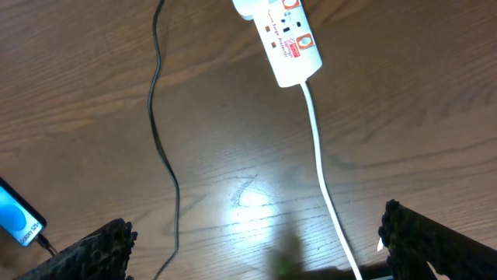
Report the distance the white adapter located at 276,15 lies ahead of the fingertips along the gripper's heading. (Unit: inches) Tell me briefly.

About 11.5 inches, forward only.

What move in the plane normal to the approach direction makes the tool tip face the white adapter located at 276,15 head-on (inches)? Reply in plain English.

1.5 inches to the right and 3.2 inches up in the gripper's own frame.

